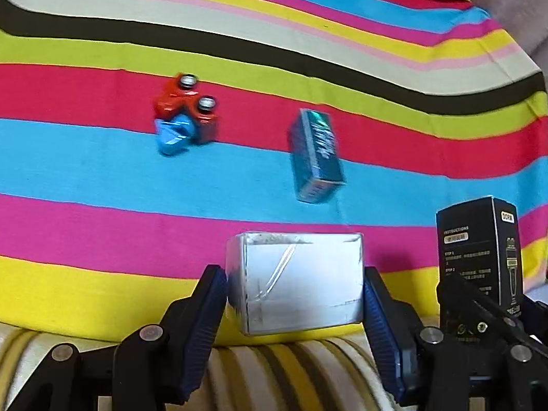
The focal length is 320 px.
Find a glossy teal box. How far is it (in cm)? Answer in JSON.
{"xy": [316, 157], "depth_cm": 23.1}
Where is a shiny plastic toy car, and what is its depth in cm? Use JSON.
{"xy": [185, 113], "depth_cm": 21.1}
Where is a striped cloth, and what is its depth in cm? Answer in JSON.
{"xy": [37, 152], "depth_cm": 17.4}
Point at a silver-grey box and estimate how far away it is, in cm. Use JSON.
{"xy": [295, 281], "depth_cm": 9.9}
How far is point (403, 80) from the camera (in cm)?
43.1
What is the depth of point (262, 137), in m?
0.263
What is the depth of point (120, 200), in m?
0.187
